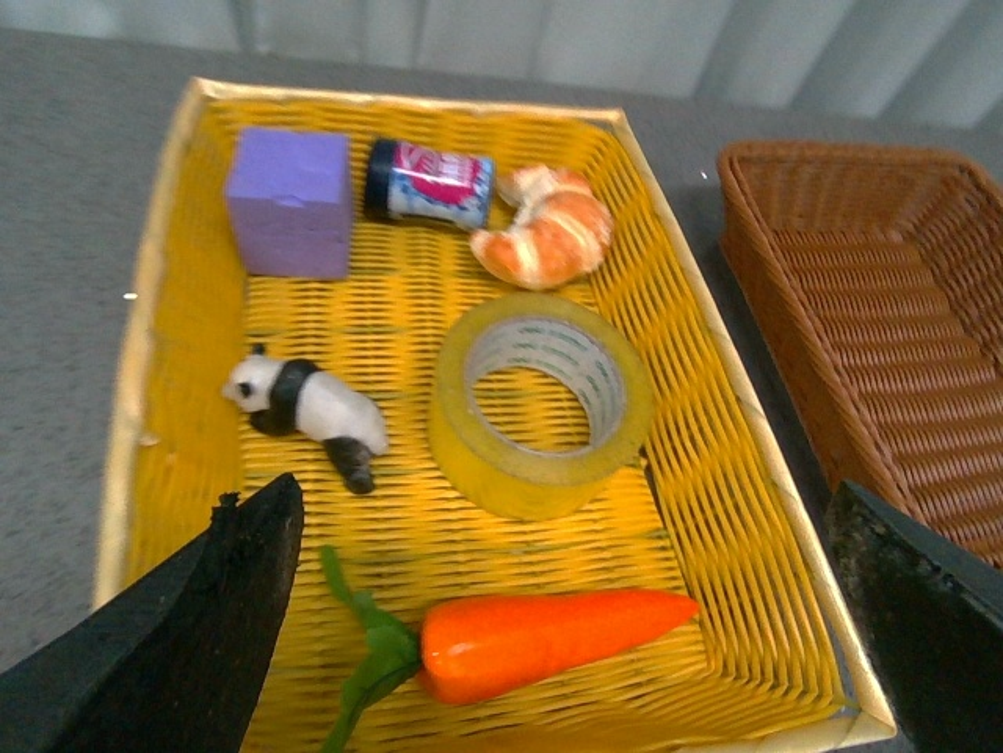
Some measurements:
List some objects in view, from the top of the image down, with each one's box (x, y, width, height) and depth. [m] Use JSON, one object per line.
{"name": "yellow basket", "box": [94, 80, 801, 673], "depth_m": 0.273}
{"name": "purple cube", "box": [226, 127, 127, 152], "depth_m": 0.321}
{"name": "small soda can", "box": [364, 138, 131, 91], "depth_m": 0.380}
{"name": "brown basket", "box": [718, 143, 285, 425], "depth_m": 0.476}
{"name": "orange shrimp toy", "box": [470, 165, 143, 125], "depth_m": 0.374}
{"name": "yellow tape roll", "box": [429, 293, 225, 228], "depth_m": 0.338}
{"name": "panda toy", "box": [223, 345, 166, 149], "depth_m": 0.285}
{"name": "orange toy carrot", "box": [321, 546, 378, 207], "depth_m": 0.244}

